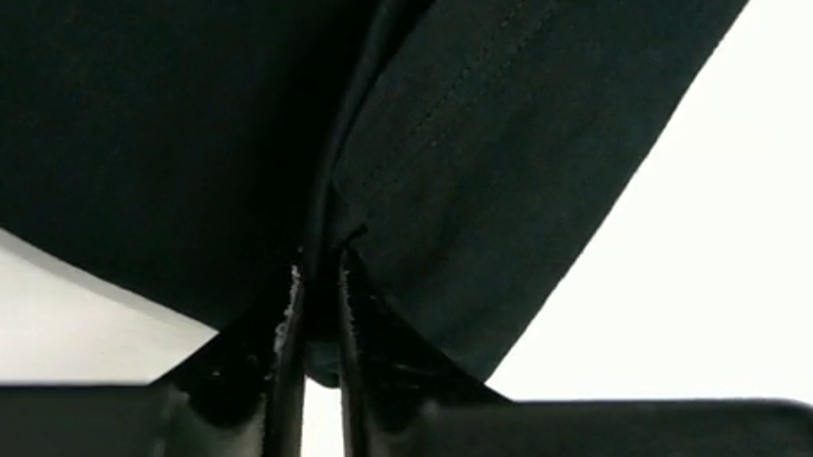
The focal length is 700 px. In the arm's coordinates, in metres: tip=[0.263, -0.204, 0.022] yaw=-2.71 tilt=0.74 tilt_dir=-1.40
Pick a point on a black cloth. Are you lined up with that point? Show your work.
Black cloth: at (194, 15)
Spot straight below the gripper: (316, 266)
Offset right in the picture ≈ -0.024 m
Offset up in the picture ≈ 0.053 m
Picture right, in the arm's axes = (cos(yaw), sin(yaw)) = (cos(-2.71), sin(-2.71)) = (-0.908, -0.418)
Picture up, in the arm's axes = (-sin(yaw), cos(yaw)) = (0.418, -0.908)
Move = offset right × picture right + offset up × picture up = -0.024 × (-0.908, -0.418) + 0.053 × (0.418, -0.908) = (0.044, -0.038) m
Target = tip + move = (0.263, -0.204) + (0.044, -0.038) = (0.307, -0.242) m
Length of the move = √(0.044² + (-0.038)²) = 0.058 m
Lined up (within 0.02 m)? 0.058 ≥ 0.02, so no
